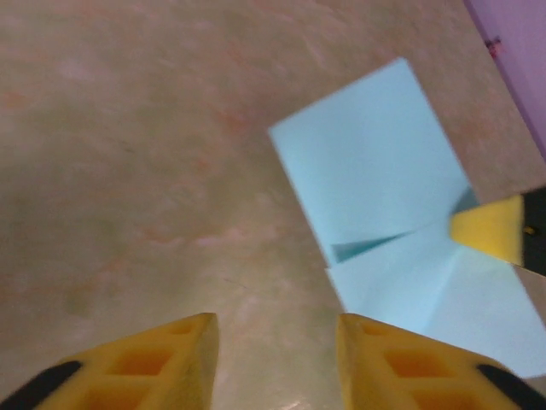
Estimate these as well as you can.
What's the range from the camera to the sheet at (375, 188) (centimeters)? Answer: Its depth is about 21.1 centimeters.
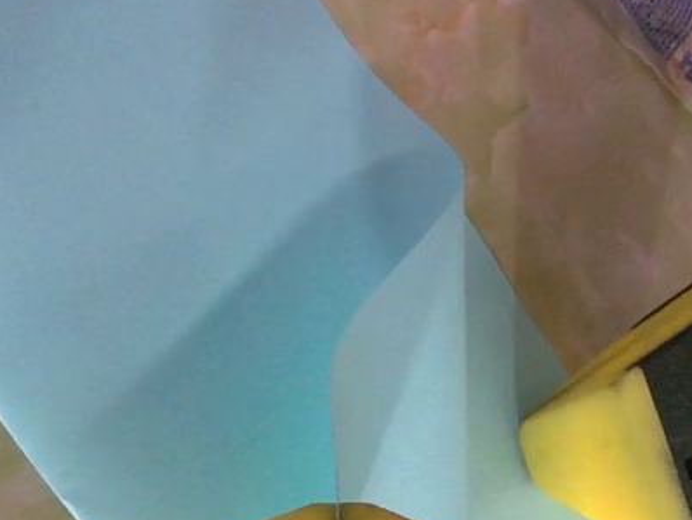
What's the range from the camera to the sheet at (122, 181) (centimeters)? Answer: Its depth is about 11.5 centimeters.
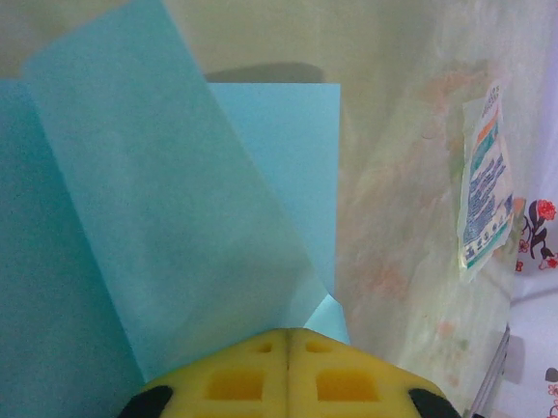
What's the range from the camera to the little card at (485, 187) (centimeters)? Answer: Its depth is about 24.4 centimeters.
